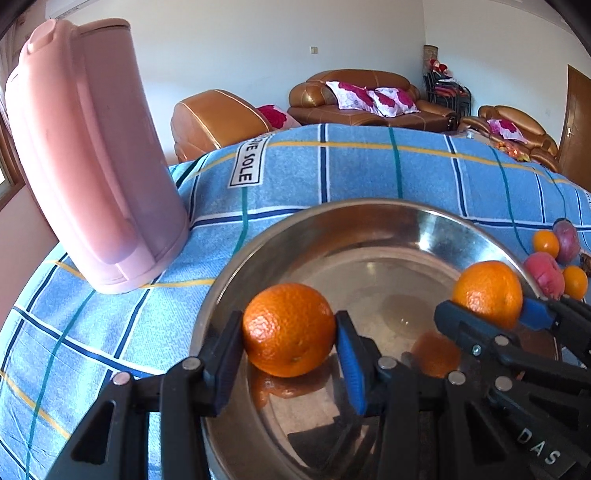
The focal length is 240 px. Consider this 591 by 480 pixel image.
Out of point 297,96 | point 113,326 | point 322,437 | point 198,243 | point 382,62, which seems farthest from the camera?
point 382,62

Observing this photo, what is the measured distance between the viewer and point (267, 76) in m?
2.002

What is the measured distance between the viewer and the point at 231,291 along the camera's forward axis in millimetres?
134

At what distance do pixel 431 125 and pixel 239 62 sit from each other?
2.142 metres

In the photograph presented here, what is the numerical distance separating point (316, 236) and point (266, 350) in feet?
0.339

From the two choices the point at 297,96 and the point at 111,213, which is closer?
the point at 111,213

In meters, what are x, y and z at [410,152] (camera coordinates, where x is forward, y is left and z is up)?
(0.231, -0.125, 0.097)

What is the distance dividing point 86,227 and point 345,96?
236.1 cm

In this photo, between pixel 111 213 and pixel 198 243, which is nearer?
pixel 111 213

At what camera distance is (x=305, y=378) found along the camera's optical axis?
0.120 meters

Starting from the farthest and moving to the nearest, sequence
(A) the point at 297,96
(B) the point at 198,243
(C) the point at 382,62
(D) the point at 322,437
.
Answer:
1. (C) the point at 382,62
2. (A) the point at 297,96
3. (B) the point at 198,243
4. (D) the point at 322,437

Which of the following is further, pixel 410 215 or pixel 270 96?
pixel 270 96

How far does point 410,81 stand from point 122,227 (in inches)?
163.07

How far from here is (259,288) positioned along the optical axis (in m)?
0.153

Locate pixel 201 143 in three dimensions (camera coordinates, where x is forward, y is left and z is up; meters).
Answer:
(1.066, 0.458, 0.483)

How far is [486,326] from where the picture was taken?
0.261 feet

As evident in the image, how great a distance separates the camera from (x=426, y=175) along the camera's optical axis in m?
0.225

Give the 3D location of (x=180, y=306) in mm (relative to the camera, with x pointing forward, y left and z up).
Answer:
(162, 86, -49)

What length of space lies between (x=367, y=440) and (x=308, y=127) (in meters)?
0.285

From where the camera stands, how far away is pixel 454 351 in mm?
121

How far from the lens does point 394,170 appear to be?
0.752 ft

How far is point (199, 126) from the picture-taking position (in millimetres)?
959

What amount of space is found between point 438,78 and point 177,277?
4197mm
